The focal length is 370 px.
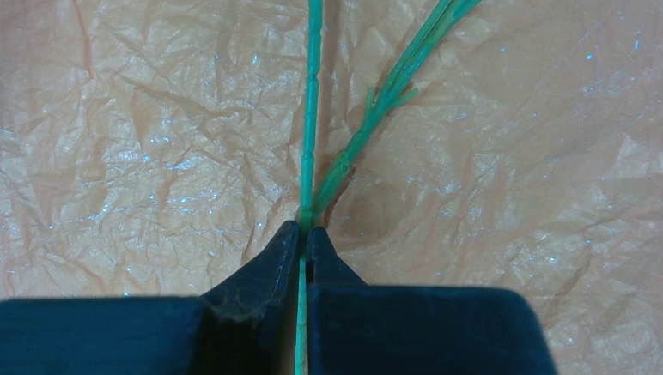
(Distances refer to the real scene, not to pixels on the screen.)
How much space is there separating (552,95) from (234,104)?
120mm

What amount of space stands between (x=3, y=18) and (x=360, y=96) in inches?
5.68

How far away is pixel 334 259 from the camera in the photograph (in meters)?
0.102

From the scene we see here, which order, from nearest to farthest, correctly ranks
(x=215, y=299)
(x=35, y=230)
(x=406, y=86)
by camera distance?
(x=215, y=299), (x=406, y=86), (x=35, y=230)

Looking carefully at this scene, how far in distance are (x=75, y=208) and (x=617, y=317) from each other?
0.750 ft

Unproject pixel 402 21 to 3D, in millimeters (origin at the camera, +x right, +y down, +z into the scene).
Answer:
(26, -60, 133)

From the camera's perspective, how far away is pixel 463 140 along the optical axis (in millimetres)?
142

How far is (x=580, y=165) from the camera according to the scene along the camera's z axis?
142 mm

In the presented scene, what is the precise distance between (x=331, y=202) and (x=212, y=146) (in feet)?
0.176

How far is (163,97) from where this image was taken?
14.5 cm

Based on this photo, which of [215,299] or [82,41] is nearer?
[215,299]

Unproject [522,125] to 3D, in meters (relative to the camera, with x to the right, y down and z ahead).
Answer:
(0.072, -0.023, 0.140)

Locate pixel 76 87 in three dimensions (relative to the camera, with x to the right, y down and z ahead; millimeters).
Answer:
(-105, -41, 146)

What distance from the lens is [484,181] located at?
0.146m

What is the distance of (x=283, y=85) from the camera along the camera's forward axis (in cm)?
14.1

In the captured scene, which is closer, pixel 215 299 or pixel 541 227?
pixel 215 299

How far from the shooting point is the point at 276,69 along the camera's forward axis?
0.140 meters

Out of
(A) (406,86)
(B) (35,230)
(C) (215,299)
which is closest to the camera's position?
(C) (215,299)

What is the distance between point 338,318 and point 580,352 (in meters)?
0.164

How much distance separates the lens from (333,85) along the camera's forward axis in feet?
0.459

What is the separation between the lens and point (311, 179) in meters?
0.149

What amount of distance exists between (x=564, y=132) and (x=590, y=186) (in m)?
0.024

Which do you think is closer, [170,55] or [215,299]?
[215,299]
